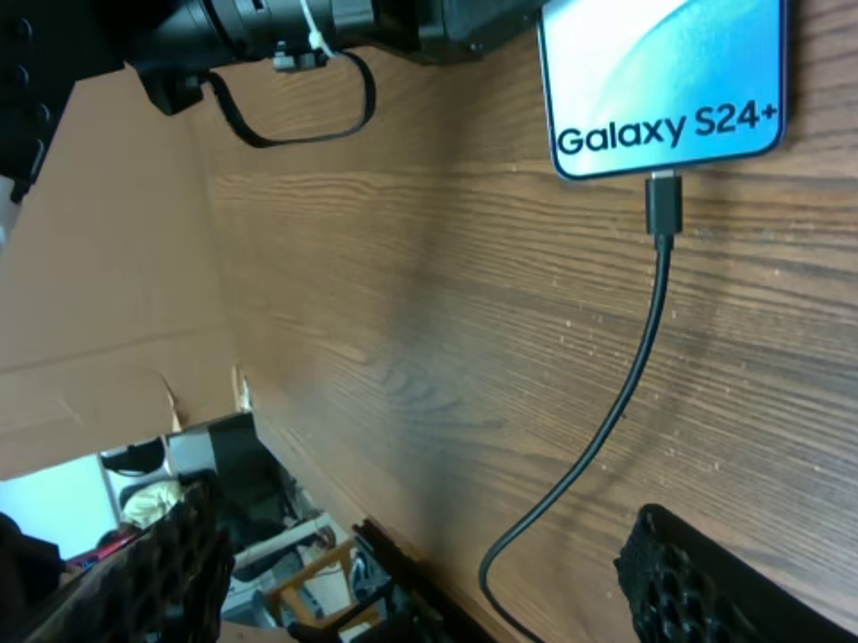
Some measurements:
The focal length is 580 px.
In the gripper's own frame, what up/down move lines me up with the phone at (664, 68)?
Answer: 6.7 cm up
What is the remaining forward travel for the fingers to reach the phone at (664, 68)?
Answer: 13.7 cm
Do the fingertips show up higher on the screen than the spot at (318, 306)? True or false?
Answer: false
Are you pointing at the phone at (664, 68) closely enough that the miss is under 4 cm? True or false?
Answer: false
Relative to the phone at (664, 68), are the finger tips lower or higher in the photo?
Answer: lower
